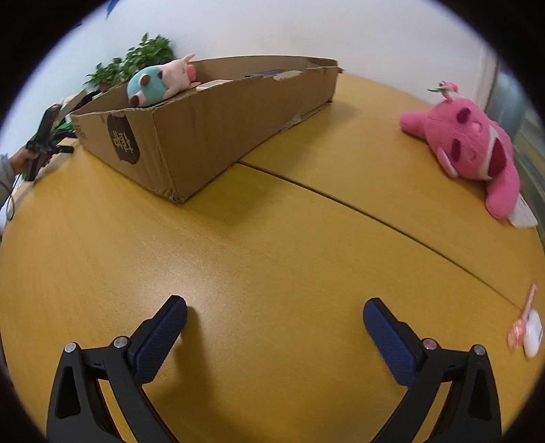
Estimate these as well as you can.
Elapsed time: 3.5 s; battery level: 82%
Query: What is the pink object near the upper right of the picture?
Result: A plush toy
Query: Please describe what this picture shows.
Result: A wooden table is seen from a gripper's camera, with an open cardboard box holding soft toys at the upper left, a pink plush toy at the upper right, and two black gripper fingers in the foreground.
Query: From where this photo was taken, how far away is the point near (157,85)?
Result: 326 mm.
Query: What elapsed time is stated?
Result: The stated elapsed time is 3.5 s.
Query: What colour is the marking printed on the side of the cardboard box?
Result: Black
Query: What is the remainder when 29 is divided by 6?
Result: Five
